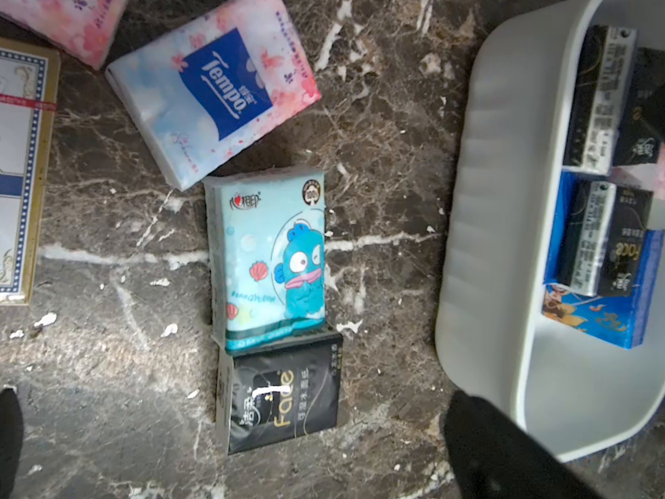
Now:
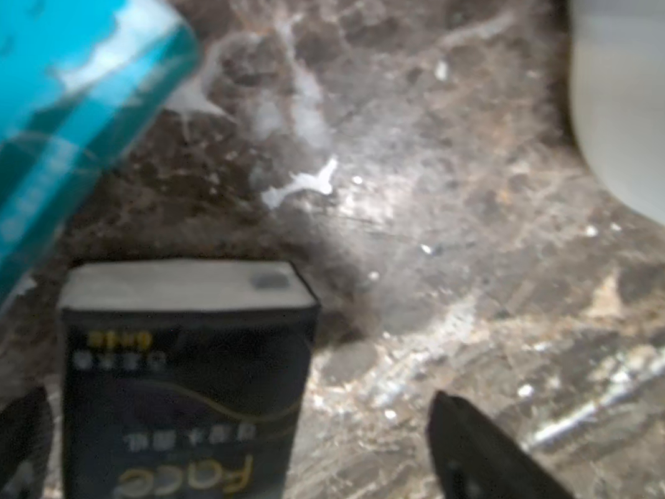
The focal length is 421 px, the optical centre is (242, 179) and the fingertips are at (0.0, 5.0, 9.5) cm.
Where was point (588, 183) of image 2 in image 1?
[436, 365]
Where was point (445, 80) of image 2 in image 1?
[400, 305]
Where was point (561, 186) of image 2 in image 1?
[426, 362]
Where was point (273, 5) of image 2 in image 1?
[362, 262]
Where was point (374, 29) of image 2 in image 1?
[385, 280]
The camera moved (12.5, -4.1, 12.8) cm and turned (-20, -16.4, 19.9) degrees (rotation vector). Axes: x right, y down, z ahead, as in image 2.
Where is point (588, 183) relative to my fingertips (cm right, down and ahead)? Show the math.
Match in image 1: (436, 365)
Lens distortion: small, but non-square pixels can throw off triangulation
Depth by eye ≈ 11.2 cm
Right of the camera = (x − centre x) × depth / focal length = (588 − 242) × 11.2 / 421 = 9.2 cm
Down from the camera = (y − centre y) × depth / focal length = (183 − 179) × 11.2 / 421 = 0.1 cm
Offset = (right, down, depth) − fingertips = (9.2, 0.1, 11.2) − (0.0, 5.0, 9.5) = (9.2, -4.9, 1.7) cm
Would closing now pinch that exact spot? no
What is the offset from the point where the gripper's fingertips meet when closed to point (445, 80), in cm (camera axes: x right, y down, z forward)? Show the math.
Match in image 1: (400, 305)
Lens distortion: small
With the camera's turn undone = (400, 305) rotated by (20, 16.4, -19.9) degrees = (566, 71)
Parallax in x = 566 − 445 = 121 px
Pixels from centre = 566 − 242 = 324 px
Depth = (focal length × move right − pixels from centre × move ahead) / parallax = (421 × 12.5 − 324 × 12.8) / 121 = (5262.5 − 4147.2) / 121 = 1115.3 / 121 = 9.2 cm
Right of the camera ≈ 4.4 cm
Down from the camera ≈ -2.0 cm
Offset = (right, down, depth) − fingertips = (4.4, -2.0, 9.2) − (0.0, 5.0, 9.5) = (4.4, -7.0, -0.3) cm
Would closing now pinch that exact spot? no
